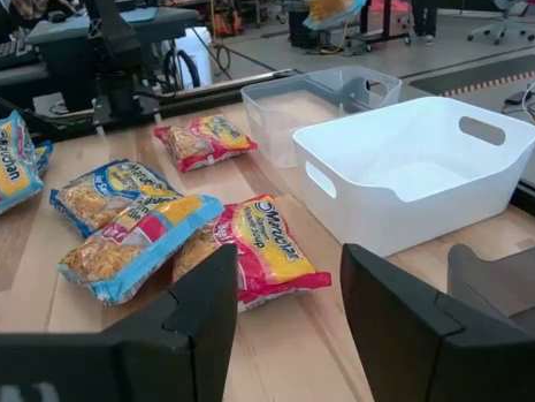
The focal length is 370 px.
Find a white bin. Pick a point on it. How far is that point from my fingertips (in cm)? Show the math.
Where the fingertips would meet: pixel (291, 259), depth ≈ 10.9 cm
White bin: pixel (407, 179), depth ≈ 43.2 cm
Ahead = object depth - fingertip depth = 43.2 - 10.9 = 32.3 cm
Right of the fingertips ≈ 16.8 cm
Down from the fingertips ≈ -3.8 cm
Straight-line distance = √(ahead² + right² + down²) = √(32.3² + 16.8² + (-3.8)²) = 36.6 cm
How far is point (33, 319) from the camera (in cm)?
30.2
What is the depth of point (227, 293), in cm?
8.5
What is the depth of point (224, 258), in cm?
9.3
